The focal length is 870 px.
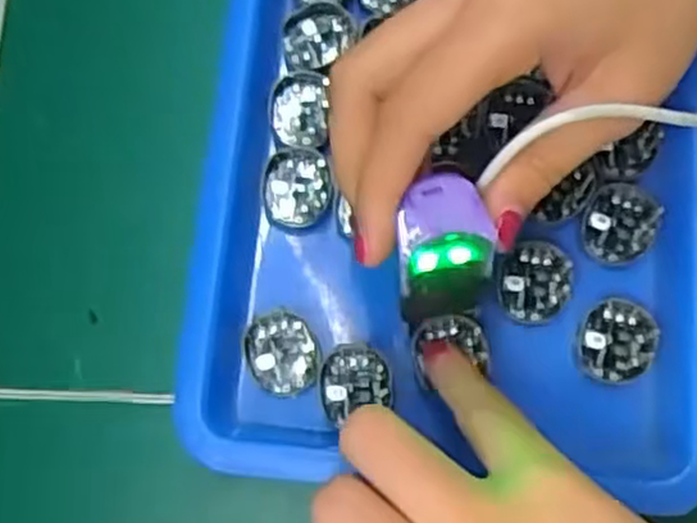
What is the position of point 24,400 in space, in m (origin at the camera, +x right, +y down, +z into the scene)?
(-0.114, 0.049, 0.309)

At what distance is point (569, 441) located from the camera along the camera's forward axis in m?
0.29

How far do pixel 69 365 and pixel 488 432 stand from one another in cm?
15.6

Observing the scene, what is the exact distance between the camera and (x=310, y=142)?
0.32 metres

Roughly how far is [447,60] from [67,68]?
185 mm

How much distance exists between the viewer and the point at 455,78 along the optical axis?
221 millimetres

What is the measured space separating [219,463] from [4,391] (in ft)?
0.29

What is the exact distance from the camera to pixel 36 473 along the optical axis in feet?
1.00

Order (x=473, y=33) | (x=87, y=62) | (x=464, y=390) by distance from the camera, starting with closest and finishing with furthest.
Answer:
(x=473, y=33) < (x=464, y=390) < (x=87, y=62)

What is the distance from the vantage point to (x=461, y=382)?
0.27 meters

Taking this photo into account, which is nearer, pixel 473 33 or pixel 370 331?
pixel 473 33

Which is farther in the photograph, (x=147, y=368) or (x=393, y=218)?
(x=147, y=368)

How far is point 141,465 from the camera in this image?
306 mm

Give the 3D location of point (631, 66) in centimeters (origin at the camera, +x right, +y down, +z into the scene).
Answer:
(7.8, -5.4, 23.6)

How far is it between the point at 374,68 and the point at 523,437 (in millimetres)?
107

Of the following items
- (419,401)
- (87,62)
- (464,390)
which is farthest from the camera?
(87,62)

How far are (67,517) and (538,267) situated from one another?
7.27 inches

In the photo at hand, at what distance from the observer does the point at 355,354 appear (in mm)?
299

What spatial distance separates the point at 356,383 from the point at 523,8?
0.14 m

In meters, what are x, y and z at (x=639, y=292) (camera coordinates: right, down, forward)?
(0.103, 0.011, 0.306)

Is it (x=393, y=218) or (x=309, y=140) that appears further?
(x=309, y=140)

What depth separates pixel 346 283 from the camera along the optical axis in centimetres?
30.6

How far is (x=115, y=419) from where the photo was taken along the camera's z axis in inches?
12.10
